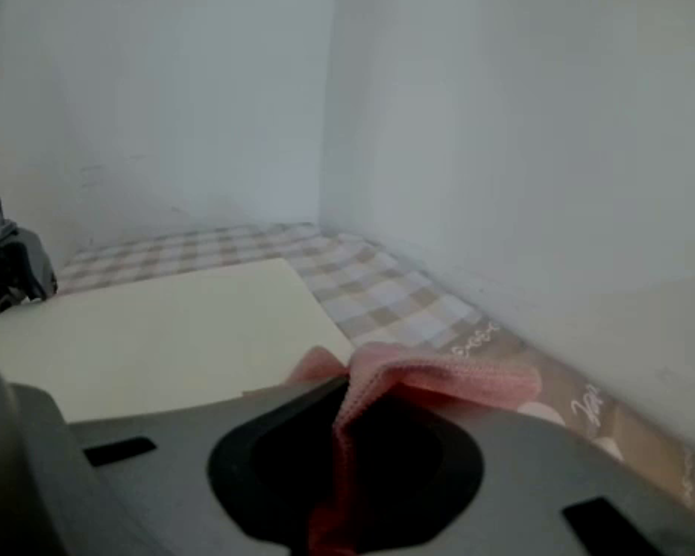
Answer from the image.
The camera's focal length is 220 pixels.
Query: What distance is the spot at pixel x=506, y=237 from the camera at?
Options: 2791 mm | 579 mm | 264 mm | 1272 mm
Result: 264 mm
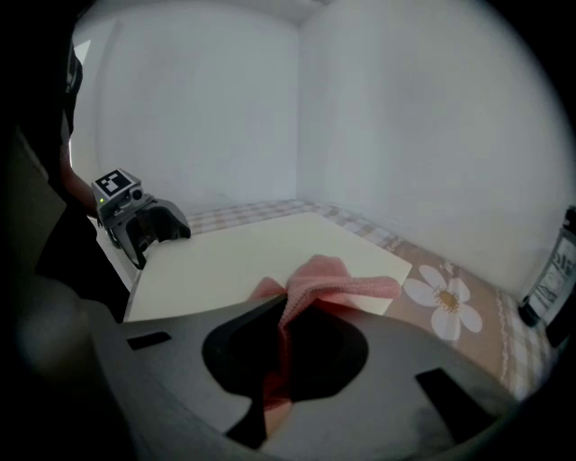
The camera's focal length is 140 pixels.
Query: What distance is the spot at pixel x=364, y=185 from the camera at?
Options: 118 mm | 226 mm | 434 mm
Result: 434 mm
